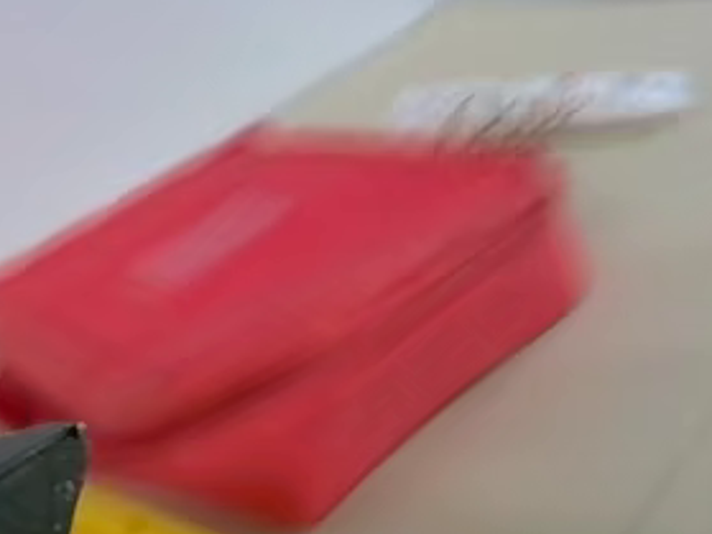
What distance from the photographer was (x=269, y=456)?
32.7cm

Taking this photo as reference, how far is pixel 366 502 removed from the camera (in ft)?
1.124

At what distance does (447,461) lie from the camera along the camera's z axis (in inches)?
13.89

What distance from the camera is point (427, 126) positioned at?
650 millimetres

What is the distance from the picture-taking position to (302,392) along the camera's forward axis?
12.97 inches

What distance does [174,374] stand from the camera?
1.111ft

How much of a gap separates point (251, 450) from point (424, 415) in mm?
68

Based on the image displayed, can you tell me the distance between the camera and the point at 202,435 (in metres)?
0.331

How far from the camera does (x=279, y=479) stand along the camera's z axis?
0.329 metres

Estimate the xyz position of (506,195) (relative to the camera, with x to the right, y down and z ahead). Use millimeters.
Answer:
(57, -26, 391)

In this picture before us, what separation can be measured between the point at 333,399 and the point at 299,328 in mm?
27

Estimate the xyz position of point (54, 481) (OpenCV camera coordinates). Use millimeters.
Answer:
(-27, 20, 89)

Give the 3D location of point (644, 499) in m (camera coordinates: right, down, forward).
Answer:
(0.090, 0.073, 0.310)

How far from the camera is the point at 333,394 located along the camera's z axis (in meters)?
0.333
